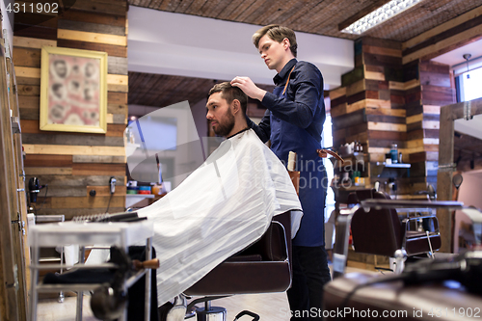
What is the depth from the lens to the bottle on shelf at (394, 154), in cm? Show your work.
Opposite edges: (394, 143), (394, 163)
Actual size parallel to the image plane ≈ 26.2 cm
Size in pixels = 163 − 143 = 20 px
Focal length ≈ 390 px
Distance from the camera = focal length × actual size / size in pixels = 390 × 26.2 / 20 = 510.9 cm
